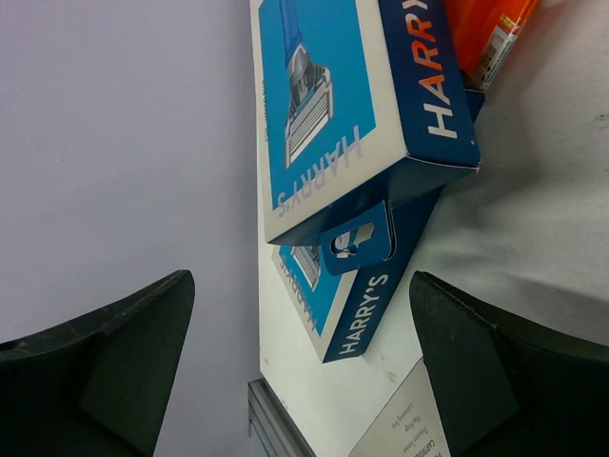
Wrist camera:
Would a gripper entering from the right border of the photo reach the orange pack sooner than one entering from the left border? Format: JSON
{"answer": "yes"}
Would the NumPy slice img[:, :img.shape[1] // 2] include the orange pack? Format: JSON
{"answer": "no"}
